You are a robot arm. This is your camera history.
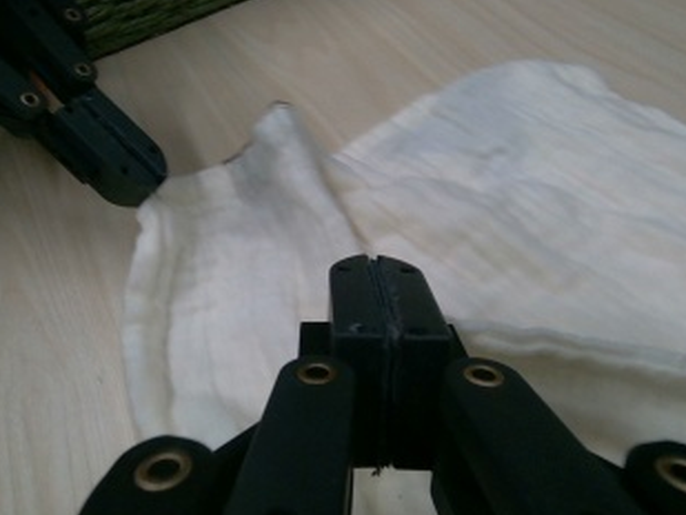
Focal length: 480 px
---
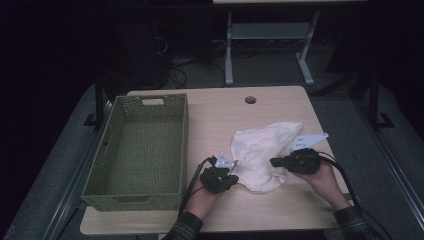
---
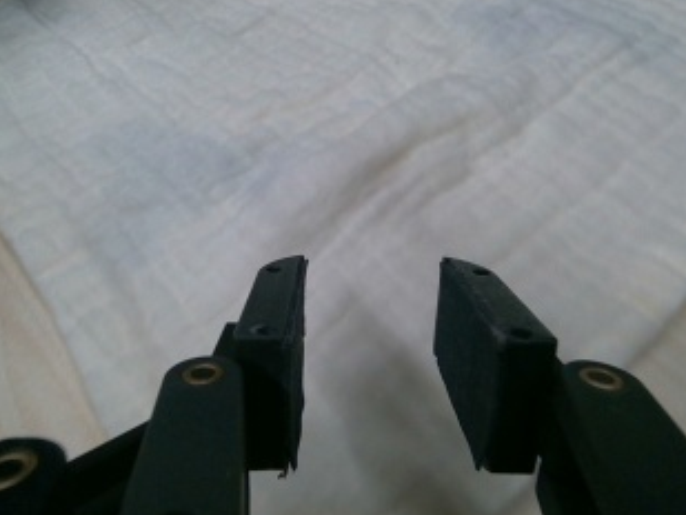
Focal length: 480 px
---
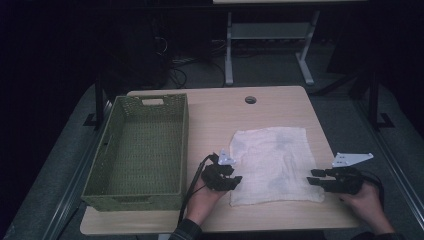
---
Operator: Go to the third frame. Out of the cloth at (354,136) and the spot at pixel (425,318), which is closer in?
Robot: The spot at pixel (425,318) is closer.
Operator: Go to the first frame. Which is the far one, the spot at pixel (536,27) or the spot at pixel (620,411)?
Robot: The spot at pixel (536,27) lies farther out.
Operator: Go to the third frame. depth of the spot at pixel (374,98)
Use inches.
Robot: It's 7.0 inches away.
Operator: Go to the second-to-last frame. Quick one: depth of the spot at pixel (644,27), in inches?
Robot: It's 7.4 inches away.
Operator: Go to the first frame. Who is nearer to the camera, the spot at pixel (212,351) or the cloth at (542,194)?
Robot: The spot at pixel (212,351), I think.
